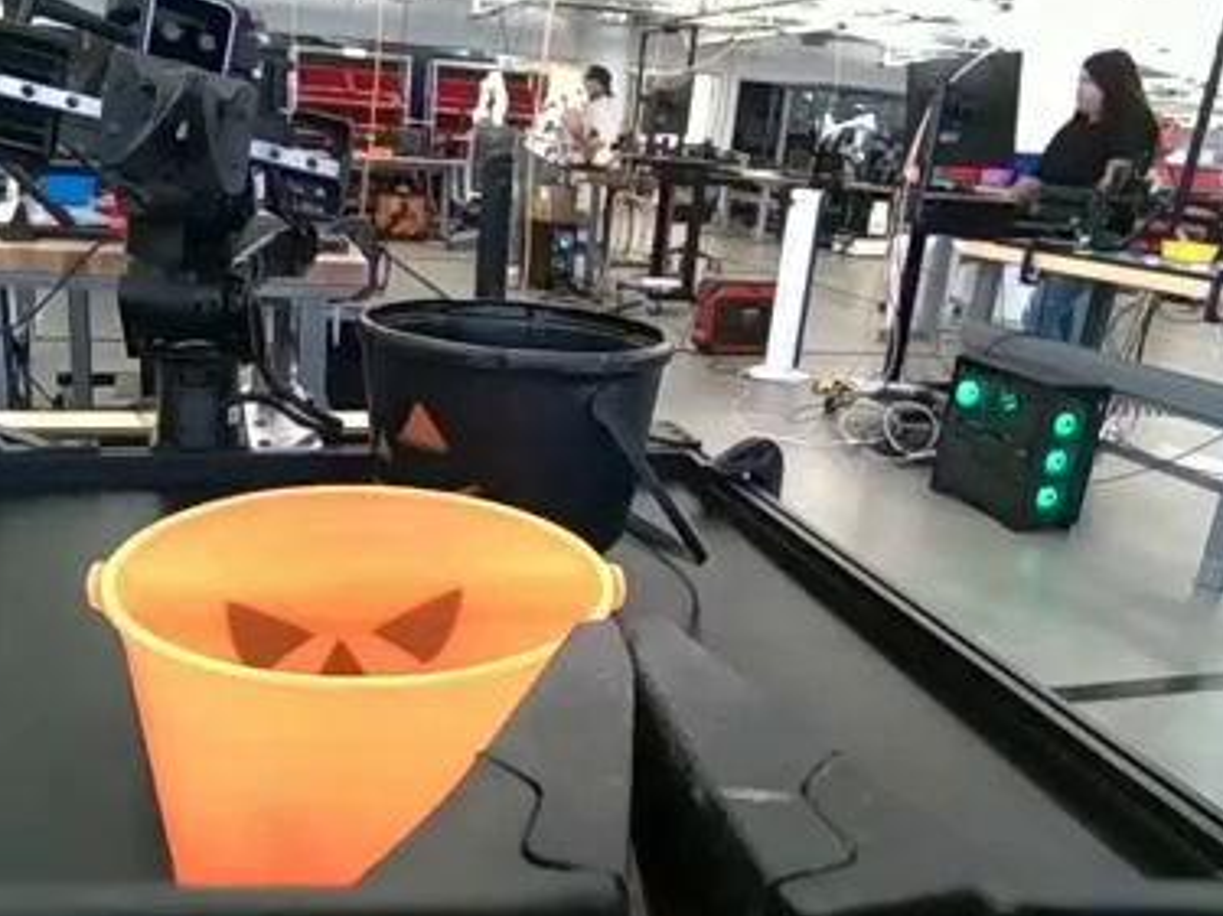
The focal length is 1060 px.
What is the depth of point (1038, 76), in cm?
377.7
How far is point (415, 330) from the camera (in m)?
0.647
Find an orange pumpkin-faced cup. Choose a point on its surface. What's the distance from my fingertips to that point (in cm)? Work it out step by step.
Where the fingertips would meet: at (620, 687), depth ≈ 10.9 cm
Orange pumpkin-faced cup: at (340, 620), depth ≈ 37.9 cm
Forward = object depth - fingertip depth = 37.9 - 10.9 = 27.0 cm
Right of the fingertips ≈ -7.4 cm
Down from the fingertips ≈ 2.2 cm
Total distance = sqrt(forward^2 + right^2 + down^2) = sqrt(27.0^2 + (-7.4)^2 + 2.2^2) = 28.1 cm
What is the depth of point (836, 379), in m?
4.514
